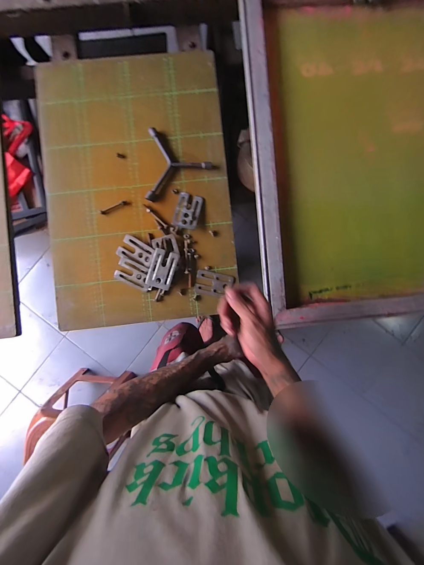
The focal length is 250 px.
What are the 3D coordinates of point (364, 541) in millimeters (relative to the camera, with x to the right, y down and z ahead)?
(137, 232, 223)

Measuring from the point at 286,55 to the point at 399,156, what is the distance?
326 millimetres

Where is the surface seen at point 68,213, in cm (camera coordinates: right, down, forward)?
(-30.7, -14.8, 53.3)

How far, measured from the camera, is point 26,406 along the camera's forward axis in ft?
4.490

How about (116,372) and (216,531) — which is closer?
(216,531)

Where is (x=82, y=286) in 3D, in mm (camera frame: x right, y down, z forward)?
(-276, 9, 534)

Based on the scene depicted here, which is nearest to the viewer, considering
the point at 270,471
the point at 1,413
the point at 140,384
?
the point at 270,471

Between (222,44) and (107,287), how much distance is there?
0.654m

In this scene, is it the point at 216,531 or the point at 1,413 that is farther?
the point at 1,413

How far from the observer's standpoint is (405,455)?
154.6 cm

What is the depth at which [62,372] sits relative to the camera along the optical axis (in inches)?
54.21

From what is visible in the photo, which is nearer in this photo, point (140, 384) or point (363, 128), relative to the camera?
point (140, 384)

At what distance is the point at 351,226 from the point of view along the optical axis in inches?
23.06

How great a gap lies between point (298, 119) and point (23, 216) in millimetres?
1122

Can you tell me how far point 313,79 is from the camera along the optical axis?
51.7 centimetres

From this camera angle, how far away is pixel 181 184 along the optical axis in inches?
21.63

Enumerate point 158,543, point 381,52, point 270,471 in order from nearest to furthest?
point 158,543 → point 270,471 → point 381,52

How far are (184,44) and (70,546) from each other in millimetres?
841

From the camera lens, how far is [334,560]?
0.610 feet

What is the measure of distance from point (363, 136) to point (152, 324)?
1.237 meters

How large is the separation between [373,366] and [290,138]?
1748mm

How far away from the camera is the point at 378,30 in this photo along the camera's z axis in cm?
52.1

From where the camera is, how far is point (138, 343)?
4.683 feet
